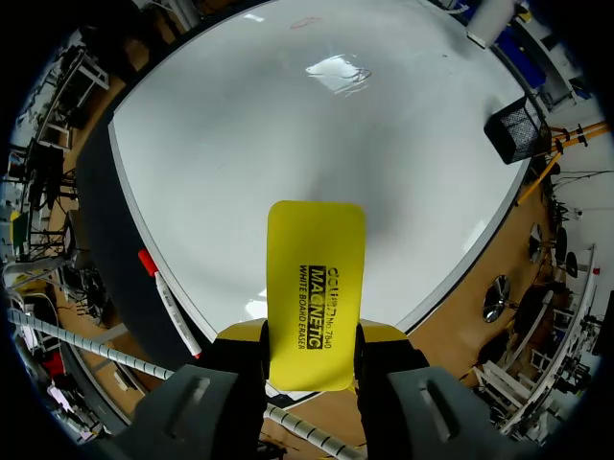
Planning a pinch grasp on the yellow eraser: how wide is it? Measure in centimetres. Round it.
My estimate is 4 cm.
which is deeper the red-capped marker pen or the yellow eraser
My answer is the red-capped marker pen.
